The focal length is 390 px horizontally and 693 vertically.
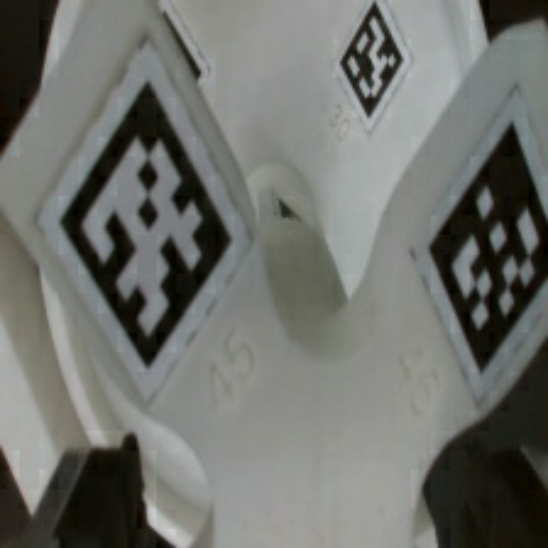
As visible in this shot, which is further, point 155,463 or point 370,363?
point 155,463

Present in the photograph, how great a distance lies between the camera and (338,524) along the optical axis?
0.070 metres

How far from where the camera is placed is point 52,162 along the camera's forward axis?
5.5cm

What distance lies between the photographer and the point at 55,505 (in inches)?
2.67

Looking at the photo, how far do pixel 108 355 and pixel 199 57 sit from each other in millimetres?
117

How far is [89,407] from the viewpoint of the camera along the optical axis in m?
0.179

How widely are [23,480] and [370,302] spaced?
17.3cm

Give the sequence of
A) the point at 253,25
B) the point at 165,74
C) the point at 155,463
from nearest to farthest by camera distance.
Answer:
the point at 165,74, the point at 253,25, the point at 155,463

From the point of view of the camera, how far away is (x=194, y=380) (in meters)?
0.064

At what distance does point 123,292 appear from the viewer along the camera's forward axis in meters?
0.066

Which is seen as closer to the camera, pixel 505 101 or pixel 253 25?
pixel 505 101

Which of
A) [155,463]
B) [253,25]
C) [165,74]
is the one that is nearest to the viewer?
[165,74]

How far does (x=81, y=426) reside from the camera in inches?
7.14

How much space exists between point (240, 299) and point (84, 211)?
0.083ft

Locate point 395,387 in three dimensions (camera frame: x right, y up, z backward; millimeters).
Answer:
(21, -12, -71)

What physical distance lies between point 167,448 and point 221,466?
0.148 meters

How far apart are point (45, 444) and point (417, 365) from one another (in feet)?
0.532

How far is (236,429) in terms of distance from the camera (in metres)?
0.064

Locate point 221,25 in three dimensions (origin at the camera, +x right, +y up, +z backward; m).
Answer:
(-0.024, 0.059, -0.166)

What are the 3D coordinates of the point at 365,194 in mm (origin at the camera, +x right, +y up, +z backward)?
(42, 20, -185)

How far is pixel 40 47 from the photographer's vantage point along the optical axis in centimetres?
16.5

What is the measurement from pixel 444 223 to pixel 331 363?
2.2 cm

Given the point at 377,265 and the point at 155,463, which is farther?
the point at 155,463
